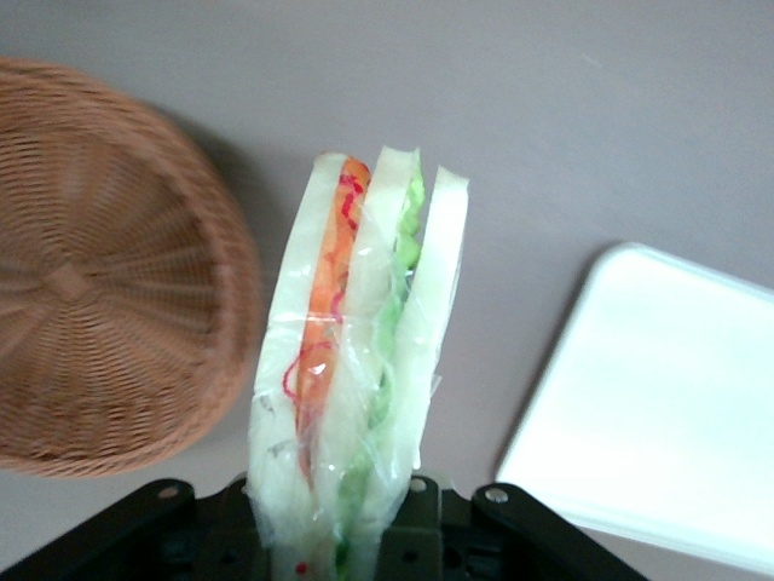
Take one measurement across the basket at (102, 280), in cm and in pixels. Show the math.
Physical span: about 26.5 cm
Edges: (131, 98), (131, 469)
Apparent span = 469 - 98 = 371 px
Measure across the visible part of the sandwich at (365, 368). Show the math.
Physical span: about 3.9 cm
Edges: (263, 346), (435, 384)
Apparent span = sqrt((435 - 263)^2 + (384 - 346)^2) = 176 px
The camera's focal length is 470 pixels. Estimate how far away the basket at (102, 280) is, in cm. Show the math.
Depth = focal length * physical span / apparent span = 470 * 26.5 / 371 = 33.6 cm
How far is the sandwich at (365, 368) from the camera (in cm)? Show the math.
Depth = focal length * physical span / apparent span = 470 * 3.9 / 176 = 10.4 cm
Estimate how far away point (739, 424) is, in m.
0.437
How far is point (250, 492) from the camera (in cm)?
10.1
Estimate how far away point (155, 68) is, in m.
0.327
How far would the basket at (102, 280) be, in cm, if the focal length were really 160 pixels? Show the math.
Depth = focal length * physical span / apparent span = 160 * 26.5 / 371 = 11.4 cm
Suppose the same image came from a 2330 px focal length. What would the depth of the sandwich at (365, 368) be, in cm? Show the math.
Depth = focal length * physical span / apparent span = 2330 * 3.9 / 176 = 51.6 cm
